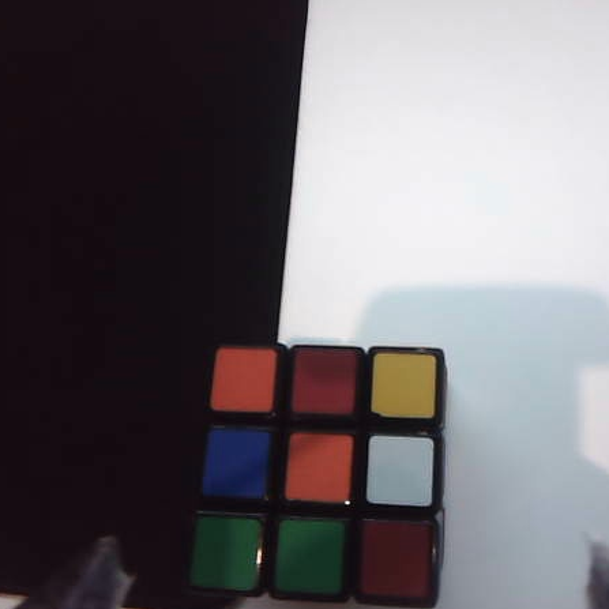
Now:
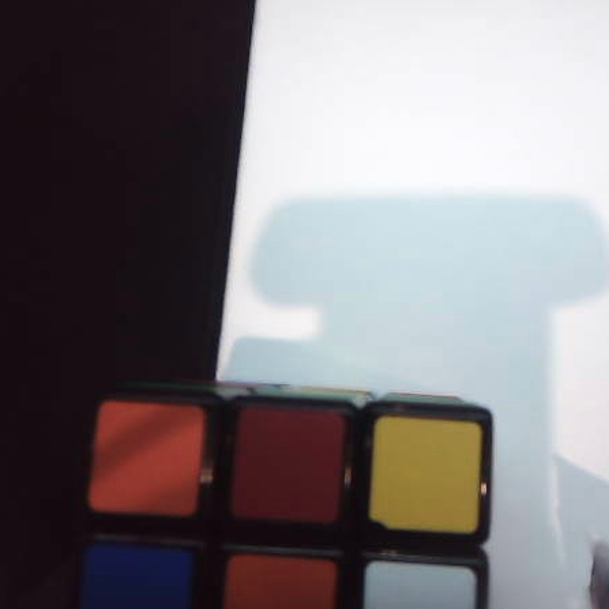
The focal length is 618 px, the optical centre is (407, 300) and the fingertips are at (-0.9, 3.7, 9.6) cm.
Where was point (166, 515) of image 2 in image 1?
[255, 412]
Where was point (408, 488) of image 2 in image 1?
[393, 393]
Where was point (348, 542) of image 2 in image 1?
[359, 426]
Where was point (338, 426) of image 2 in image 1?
[352, 359]
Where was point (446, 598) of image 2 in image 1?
[416, 456]
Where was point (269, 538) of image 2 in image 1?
[313, 424]
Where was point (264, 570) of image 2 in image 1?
[311, 442]
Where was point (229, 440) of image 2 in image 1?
[290, 370]
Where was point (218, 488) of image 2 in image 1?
[284, 396]
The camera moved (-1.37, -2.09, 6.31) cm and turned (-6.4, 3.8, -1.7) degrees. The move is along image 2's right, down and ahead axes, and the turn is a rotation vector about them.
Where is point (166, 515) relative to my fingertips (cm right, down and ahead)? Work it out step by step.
In image 1: (255, 412)
Lens distortion: small
Without the rotation = (255, 412) rotated by (6.4, -3.8, 1.7) degrees = (211, 338)
Parallax in y = 338 − 515 = -177 px
Pixels from centre = 338 − 300 = 38 px
Depth = (focal length × move down − pixels from centre × move ahead) / parallax = (618 × (-2.09) − 38 × 6.31) / (-177) = (-1291.62 − 239.78) / (-177) = -1531.4 / (-177) = 8.7 cm
Right of the camera = (x − centre x) × depth / focal length = (166 − 407) × 8.7 / 618 = -3.4 cm
Down from the camera = (y − centre y) × depth / focal length = (515 − 300) × 8.7 / 618 = 3.0 cm
From the fingertips = (right, down, depth) − fingertips = (-3.4, 3.0, 8.7) − (-0.9, 3.7, 9.6) = (-2.5, -0.7, -0.9) cm
Would the fingertips close on that exact spot? maybe
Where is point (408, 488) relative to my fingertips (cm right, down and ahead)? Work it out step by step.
In image 1: (393, 393)
Lens distortion: small
Without the rotation = (393, 393) rotated by (6.4, -3.8, 1.7) degrees = (350, 322)
Parallax in y = 322 − 488 = -166 px
Pixels from centre = 322 − 300 = 22 px
Depth = (focal length × move down − pixels from centre × move ahead) / parallax = (618 × (-2.09) − 22 × 6.31) / (-166) = (-1291.62 − 138.82) / (-166) = -1430.44 / (-166) = 8.6 cm
Right of the camera = (x − centre x) × depth / focal length = (408 − 407) × 8.6 / 618 = 0.0 cm
Down from the camera = (y − centre y) × depth / focal length = (488 − 300) × 8.6 / 618 = 2.6 cm
From the fingertips = (right, down, depth) − fingertips = (0.0, 2.6, 8.6) − (-0.9, 3.7, 9.6) = (0.9, -1.1, -1.0) cm
Would the fingertips close on that exact spot? maybe
